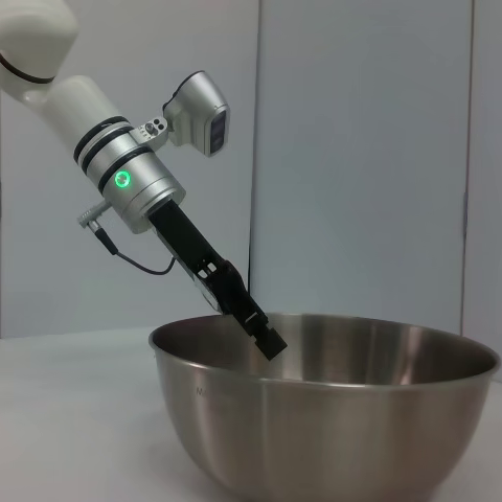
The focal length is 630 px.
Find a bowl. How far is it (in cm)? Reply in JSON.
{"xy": [326, 418], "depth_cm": 31.6}
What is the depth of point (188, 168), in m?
0.97
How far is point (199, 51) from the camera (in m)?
0.96
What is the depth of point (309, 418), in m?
0.32
